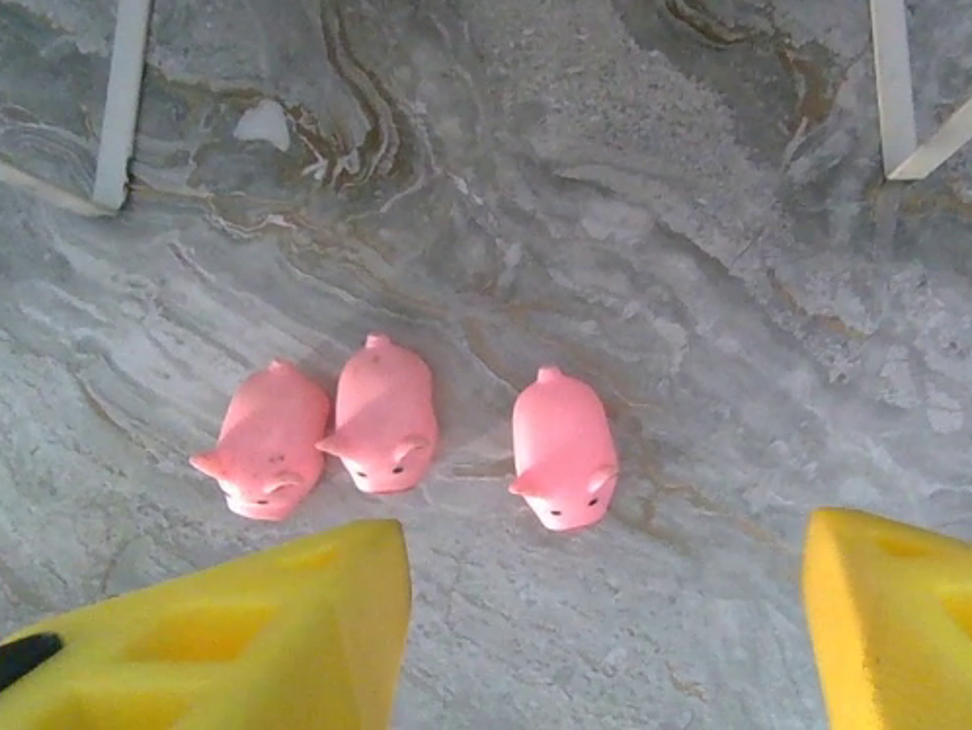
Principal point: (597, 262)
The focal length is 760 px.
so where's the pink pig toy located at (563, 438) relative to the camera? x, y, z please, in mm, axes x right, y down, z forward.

-10, 52, 227

